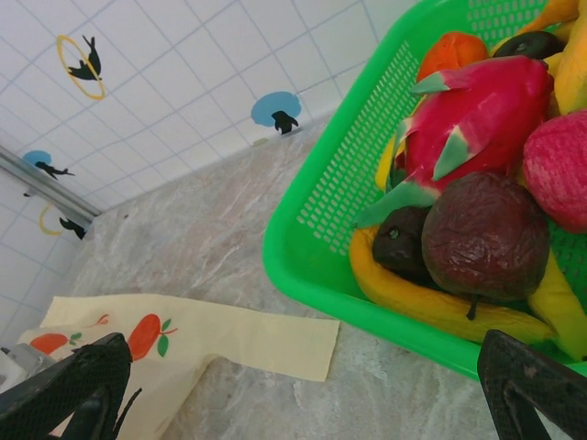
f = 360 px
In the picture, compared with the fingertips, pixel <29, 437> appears lower.
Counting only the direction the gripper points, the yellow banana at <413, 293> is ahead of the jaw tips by 14.6 cm.
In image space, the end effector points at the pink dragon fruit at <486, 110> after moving up.
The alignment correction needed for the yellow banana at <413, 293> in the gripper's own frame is 8.2 cm to the right and 9.2 cm down.
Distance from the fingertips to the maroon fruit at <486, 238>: 14.8 cm.
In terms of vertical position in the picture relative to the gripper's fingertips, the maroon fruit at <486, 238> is further up.
